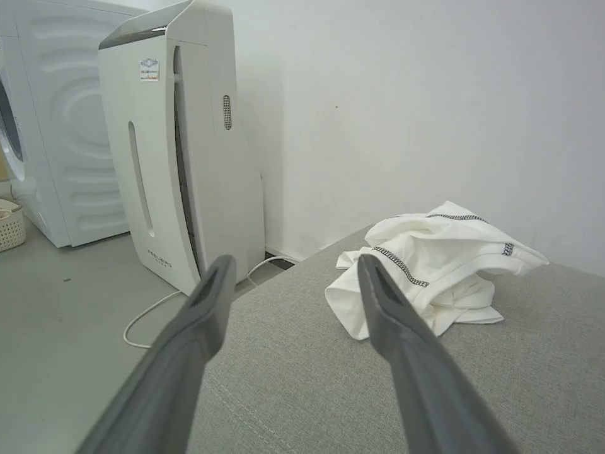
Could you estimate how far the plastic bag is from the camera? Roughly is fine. not in the image
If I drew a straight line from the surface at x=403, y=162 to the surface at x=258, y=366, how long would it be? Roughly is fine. around 26 inches
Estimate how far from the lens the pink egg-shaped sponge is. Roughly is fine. no pink egg-shaped sponge visible
